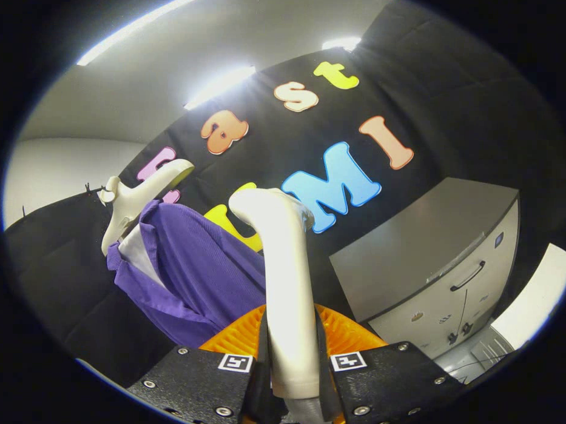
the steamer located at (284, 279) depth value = 11.7 cm.
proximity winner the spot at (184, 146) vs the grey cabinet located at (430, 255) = The grey cabinet located at (430, 255).
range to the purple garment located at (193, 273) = 30.8 cm.
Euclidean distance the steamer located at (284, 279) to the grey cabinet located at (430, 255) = 37.1 cm.
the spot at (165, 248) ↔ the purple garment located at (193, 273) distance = 7.3 cm.
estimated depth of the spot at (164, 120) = 284.1 cm.
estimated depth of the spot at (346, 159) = 80.3 cm.
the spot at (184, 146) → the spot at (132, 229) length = 68.1 cm.
